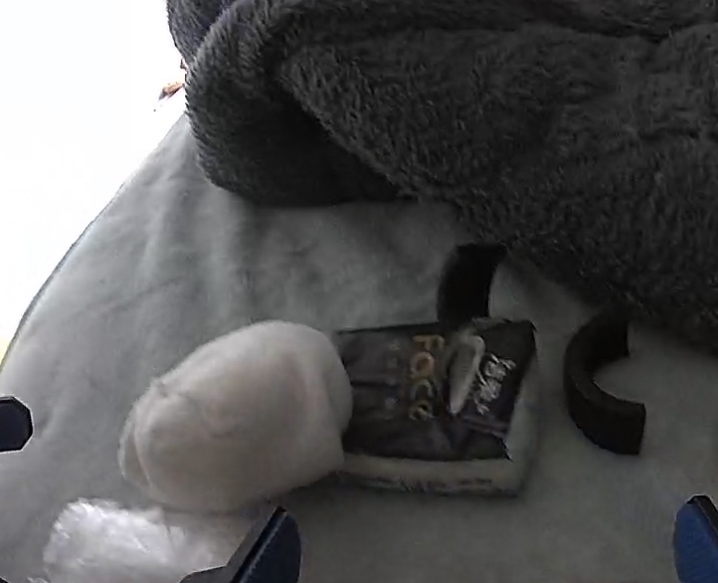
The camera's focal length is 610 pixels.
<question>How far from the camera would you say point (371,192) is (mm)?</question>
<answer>305mm.</answer>
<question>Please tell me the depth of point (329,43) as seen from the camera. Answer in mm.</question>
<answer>225mm.</answer>
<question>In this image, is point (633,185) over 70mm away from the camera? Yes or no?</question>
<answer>Yes.</answer>
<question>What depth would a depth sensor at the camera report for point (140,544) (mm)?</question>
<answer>142mm.</answer>
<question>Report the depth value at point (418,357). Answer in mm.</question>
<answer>189mm.</answer>
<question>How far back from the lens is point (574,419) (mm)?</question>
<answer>177mm.</answer>
